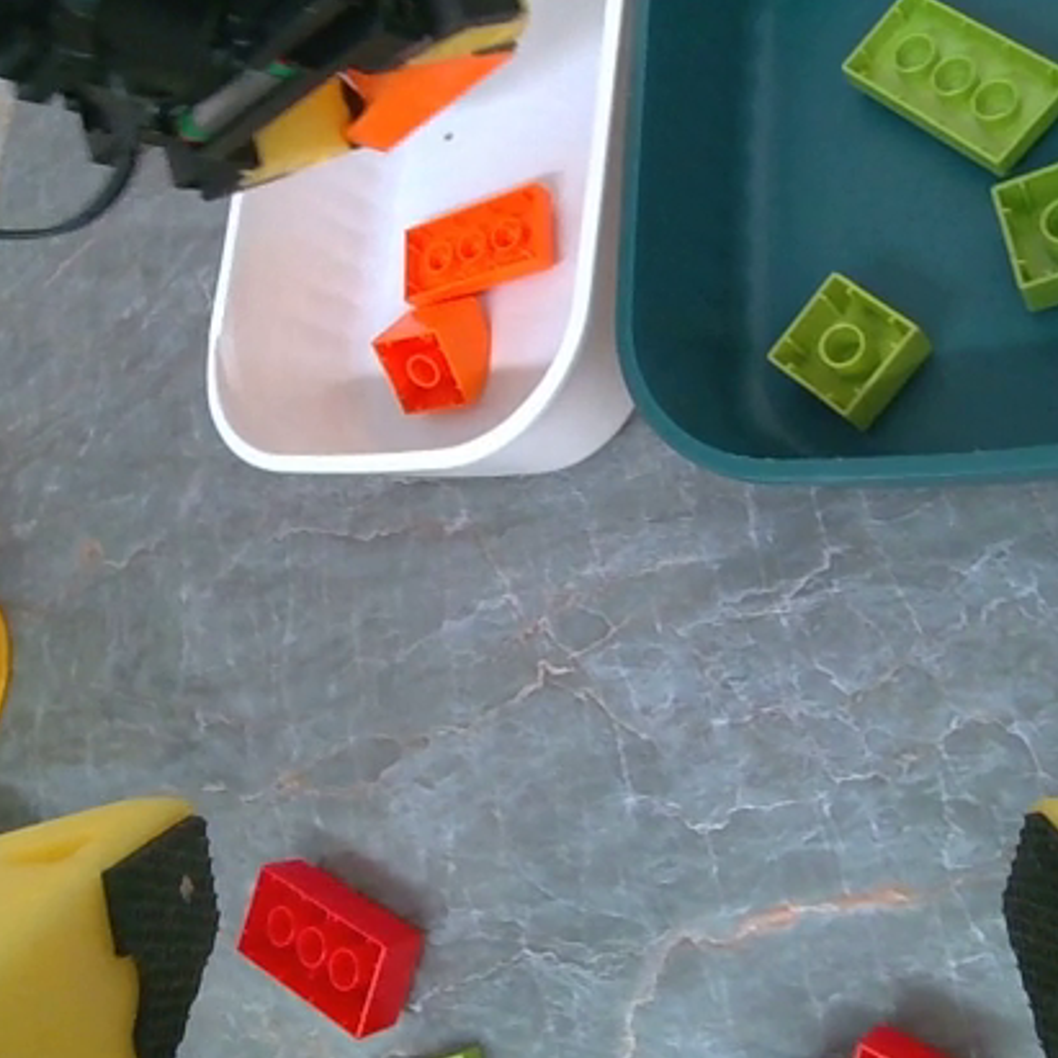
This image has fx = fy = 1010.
(1) Estimate the width of the green brick located at (982, 91): is it above 0.02 m?
A: Yes
B: No
Solution: A
(2) The green brick located at (982, 91) is where the orange brick located at (482, 245) has to end up. Which way does it move, left or right?
A: left
B: right
Solution: B
